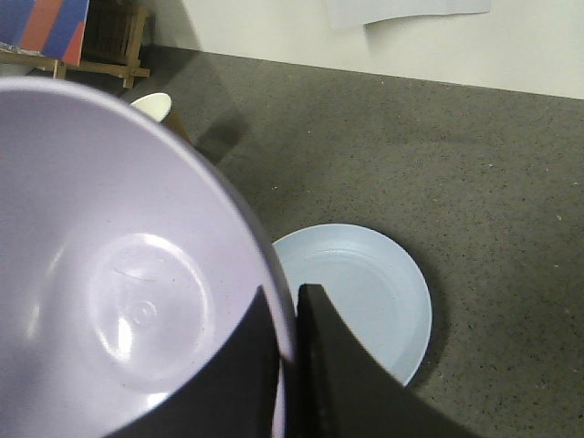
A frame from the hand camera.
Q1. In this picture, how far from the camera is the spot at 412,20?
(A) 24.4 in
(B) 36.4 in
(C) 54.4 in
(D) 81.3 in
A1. (A) 24.4 in

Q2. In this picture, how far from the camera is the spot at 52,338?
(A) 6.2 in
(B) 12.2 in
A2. (A) 6.2 in

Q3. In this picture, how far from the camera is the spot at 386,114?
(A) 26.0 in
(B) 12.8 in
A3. (A) 26.0 in

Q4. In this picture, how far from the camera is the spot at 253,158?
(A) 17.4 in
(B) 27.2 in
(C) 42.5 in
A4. (B) 27.2 in

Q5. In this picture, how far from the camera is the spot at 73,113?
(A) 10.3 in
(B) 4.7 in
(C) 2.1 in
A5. (B) 4.7 in

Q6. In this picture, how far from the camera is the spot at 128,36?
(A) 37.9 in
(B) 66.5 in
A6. (A) 37.9 in

